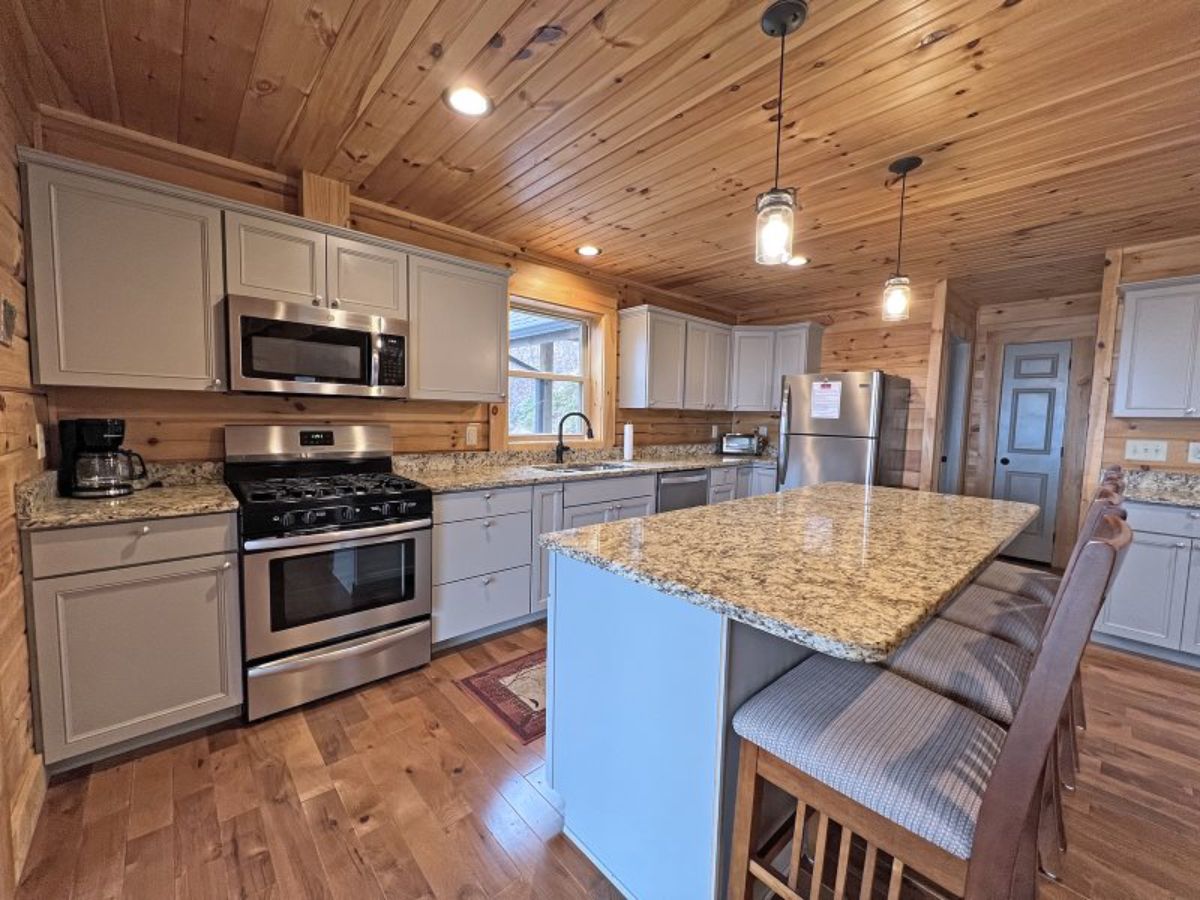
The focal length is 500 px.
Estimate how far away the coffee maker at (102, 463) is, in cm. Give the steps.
Edge pixels: (57, 469), (147, 469)
Physical span: about 32.8 cm
Span in the image = 147 - 57 = 90 px
Depth = focal length * physical span / span in the image = 500 * 32.8 / 90 = 182.2 cm
